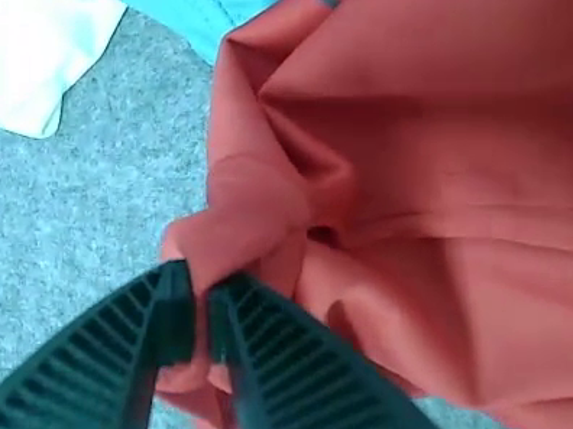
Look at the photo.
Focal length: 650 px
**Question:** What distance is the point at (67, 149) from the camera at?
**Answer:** 258 mm.

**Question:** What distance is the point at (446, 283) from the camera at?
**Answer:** 174 mm.

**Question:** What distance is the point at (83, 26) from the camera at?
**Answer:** 234 mm.

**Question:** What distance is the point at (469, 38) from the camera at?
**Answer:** 145 mm.

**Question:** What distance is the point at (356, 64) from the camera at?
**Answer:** 156 mm.

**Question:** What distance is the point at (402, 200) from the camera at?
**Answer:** 170 mm.

